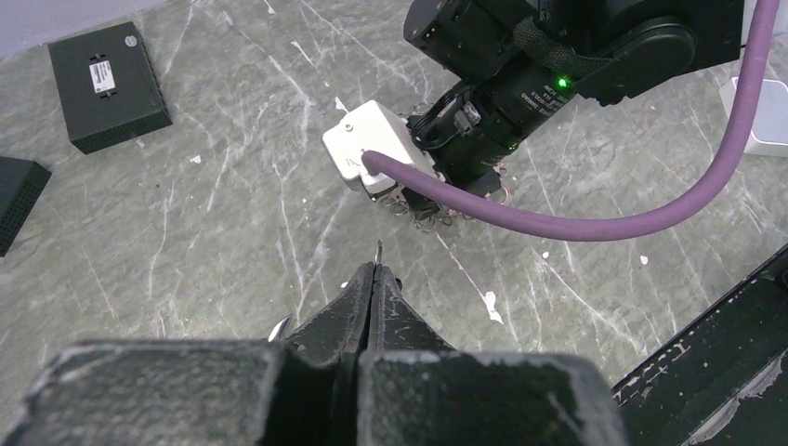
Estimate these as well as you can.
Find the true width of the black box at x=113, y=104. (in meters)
Roughly 0.102 meters.
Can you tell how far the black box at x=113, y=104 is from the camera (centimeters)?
Roughly 44.8 centimeters.
